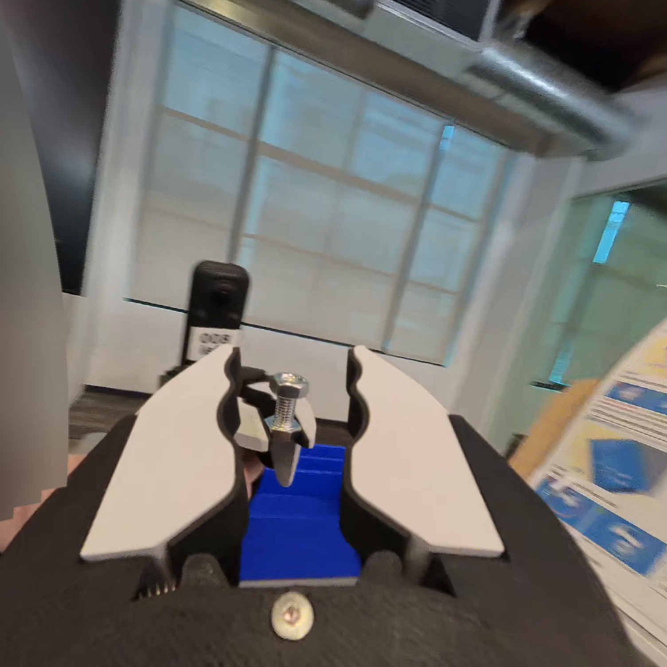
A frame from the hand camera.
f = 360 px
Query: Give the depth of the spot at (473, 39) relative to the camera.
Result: 7.5 feet
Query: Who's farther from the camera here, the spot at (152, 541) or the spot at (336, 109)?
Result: the spot at (336, 109)
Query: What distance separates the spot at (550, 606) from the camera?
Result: 0.2 feet
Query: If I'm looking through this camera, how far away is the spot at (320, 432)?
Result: 9.9 feet
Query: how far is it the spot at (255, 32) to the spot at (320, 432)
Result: 9.9 feet
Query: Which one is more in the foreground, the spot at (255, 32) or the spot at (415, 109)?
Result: the spot at (255, 32)
